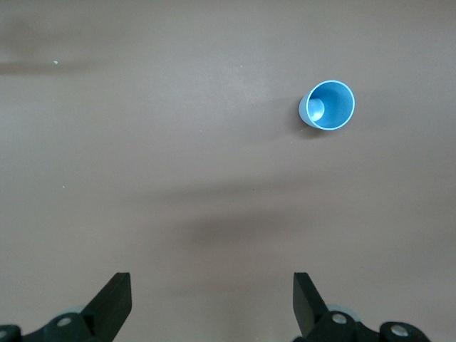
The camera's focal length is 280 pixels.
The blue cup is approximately 86 mm in width.
